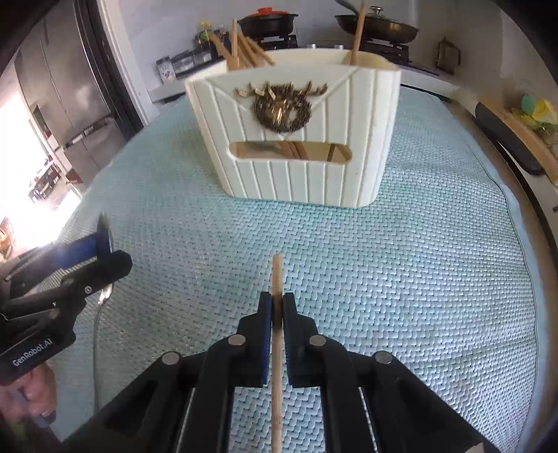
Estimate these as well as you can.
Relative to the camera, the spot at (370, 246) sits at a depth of 16.2 centimeters.
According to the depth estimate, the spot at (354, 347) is 12.2 centimeters from the camera.
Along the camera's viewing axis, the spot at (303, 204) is 19.9 centimeters out.
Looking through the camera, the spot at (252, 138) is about 14.4 centimeters away.
